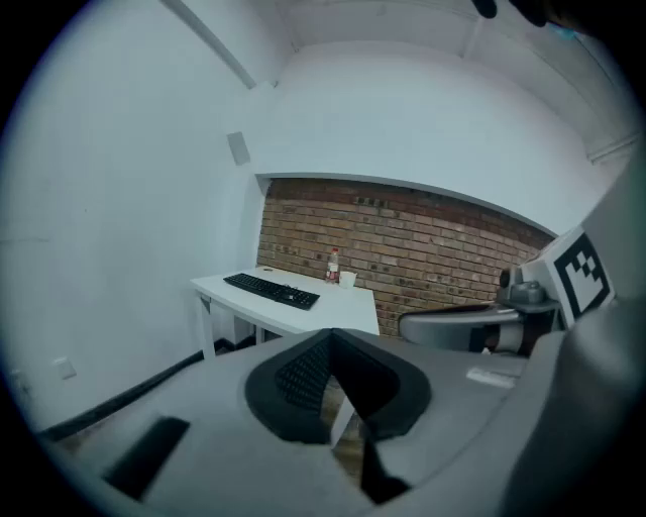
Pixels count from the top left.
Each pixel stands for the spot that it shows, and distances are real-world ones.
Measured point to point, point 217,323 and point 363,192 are 147cm apart.
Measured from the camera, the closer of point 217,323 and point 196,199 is point 196,199.
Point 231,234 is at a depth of 93cm.
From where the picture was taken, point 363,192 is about 92cm away.
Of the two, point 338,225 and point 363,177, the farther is point 338,225.
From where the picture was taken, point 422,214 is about 84cm away.
